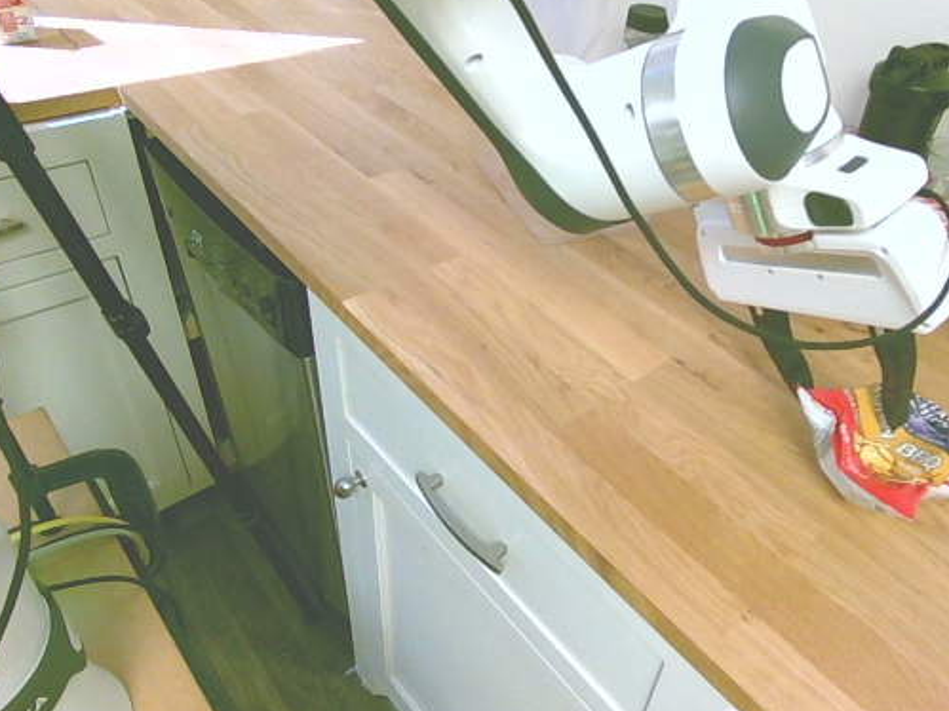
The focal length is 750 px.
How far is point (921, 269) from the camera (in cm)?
43.8
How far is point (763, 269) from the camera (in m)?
0.547
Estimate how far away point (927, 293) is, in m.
0.441
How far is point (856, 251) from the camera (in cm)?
47.1
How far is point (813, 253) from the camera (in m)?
0.503
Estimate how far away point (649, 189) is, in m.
0.413
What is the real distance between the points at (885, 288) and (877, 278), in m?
0.007
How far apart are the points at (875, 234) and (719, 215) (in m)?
0.143
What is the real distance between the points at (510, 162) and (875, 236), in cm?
21.8
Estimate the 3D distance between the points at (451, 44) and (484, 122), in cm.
5.7
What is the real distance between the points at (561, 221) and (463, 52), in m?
0.123
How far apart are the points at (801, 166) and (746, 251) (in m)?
0.106
